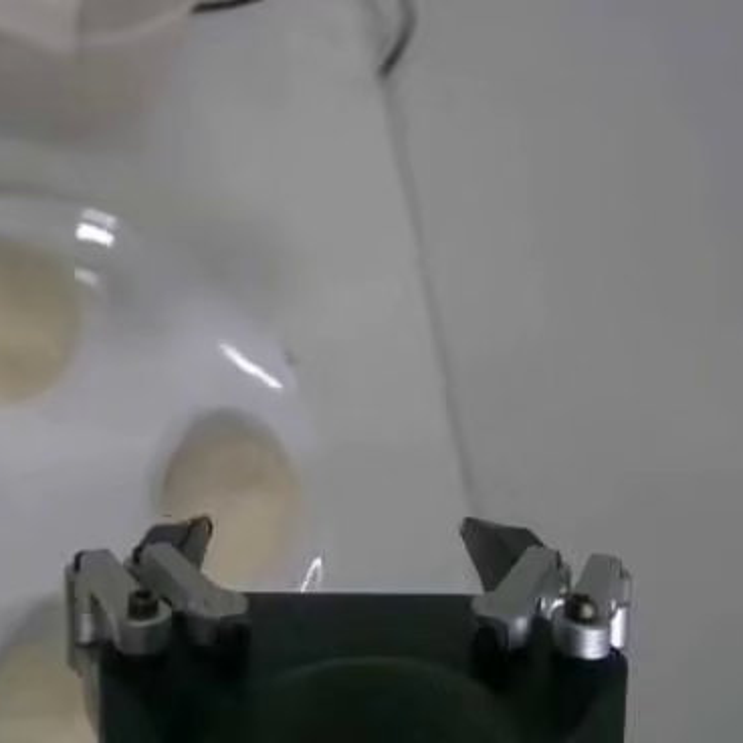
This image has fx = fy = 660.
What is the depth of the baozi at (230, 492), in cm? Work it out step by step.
True size: about 9.1 cm
Edges: (182, 441), (286, 553)
Size in pixels = sqrt((286 - 182)^2 + (553 - 441)^2) = 153 px
Distance = focal length * true size / size in pixels = 660 * 9.1 / 153 = 39.3 cm
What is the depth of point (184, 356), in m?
0.378
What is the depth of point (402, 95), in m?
0.524
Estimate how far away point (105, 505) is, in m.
0.339
